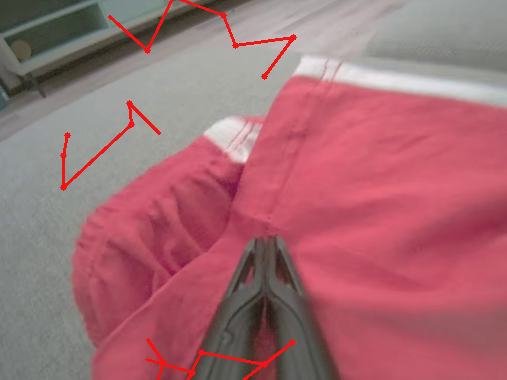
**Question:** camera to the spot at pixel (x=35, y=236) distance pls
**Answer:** 0.19m.

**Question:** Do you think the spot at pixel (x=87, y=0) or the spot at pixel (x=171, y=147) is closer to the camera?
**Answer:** The spot at pixel (x=171, y=147).

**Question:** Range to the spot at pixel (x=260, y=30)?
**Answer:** 1.84m.

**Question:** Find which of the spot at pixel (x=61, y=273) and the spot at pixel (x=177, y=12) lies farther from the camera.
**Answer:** The spot at pixel (x=177, y=12).

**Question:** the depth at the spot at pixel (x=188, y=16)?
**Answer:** 2.51m.

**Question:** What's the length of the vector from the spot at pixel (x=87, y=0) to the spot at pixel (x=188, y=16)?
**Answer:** 0.93m.

